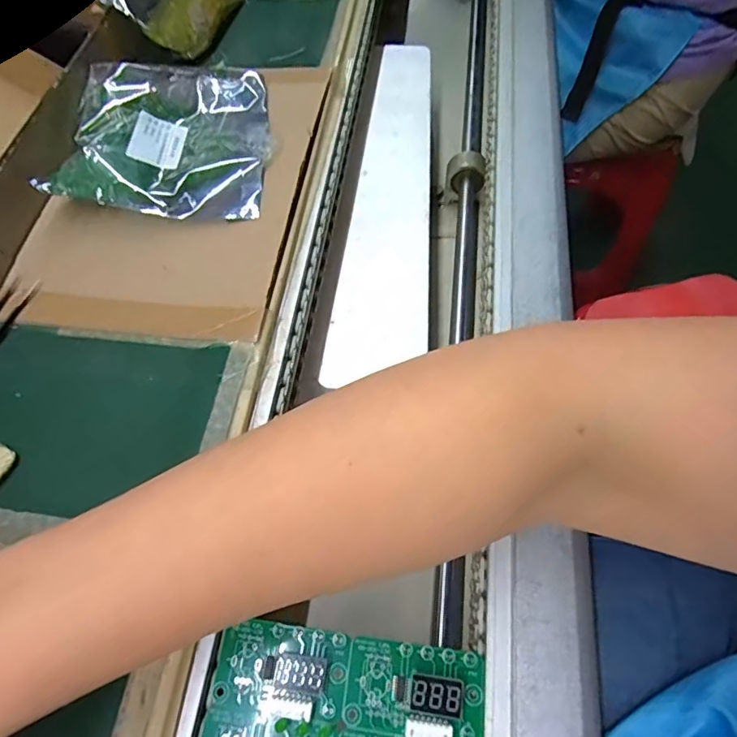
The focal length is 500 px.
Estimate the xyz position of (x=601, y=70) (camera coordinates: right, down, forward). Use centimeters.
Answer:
(30.2, -38.7, 65.0)

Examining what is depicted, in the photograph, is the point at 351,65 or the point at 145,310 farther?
the point at 351,65

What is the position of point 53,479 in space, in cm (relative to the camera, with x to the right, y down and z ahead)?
(-17.3, 6.1, 27.5)

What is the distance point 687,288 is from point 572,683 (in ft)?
1.971

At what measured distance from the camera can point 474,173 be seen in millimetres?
476

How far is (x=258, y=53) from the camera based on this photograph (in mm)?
461

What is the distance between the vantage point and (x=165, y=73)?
40.2 centimetres

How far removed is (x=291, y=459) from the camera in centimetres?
15.8

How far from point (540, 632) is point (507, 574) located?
0.091 feet

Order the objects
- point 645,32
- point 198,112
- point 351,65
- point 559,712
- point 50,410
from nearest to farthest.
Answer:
point 559,712
point 50,410
point 198,112
point 351,65
point 645,32

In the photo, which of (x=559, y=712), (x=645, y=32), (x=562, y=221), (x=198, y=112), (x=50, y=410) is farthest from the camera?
(x=645, y=32)

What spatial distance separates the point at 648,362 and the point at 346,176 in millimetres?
350

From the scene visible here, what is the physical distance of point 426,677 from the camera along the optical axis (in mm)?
227

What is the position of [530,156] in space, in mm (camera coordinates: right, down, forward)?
(121, -159, 375)

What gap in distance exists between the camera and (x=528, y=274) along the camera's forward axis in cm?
32.3

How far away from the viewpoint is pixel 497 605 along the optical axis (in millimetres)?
240

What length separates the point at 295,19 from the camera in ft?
1.586

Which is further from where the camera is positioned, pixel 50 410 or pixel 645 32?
pixel 645 32

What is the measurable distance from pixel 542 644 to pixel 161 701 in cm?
17.3

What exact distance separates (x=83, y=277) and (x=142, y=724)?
0.869 ft

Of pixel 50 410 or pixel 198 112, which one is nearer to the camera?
pixel 50 410

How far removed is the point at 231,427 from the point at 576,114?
2.161ft

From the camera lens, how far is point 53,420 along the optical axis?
0.964 feet
